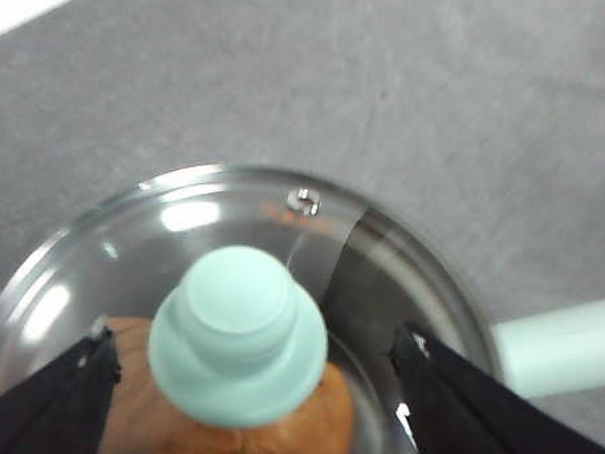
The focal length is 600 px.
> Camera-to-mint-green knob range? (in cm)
The z-distance from the camera to the mint-green knob is 14.7 cm.
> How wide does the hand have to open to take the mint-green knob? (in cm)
The real width of the mint-green knob is roughly 4.5 cm.
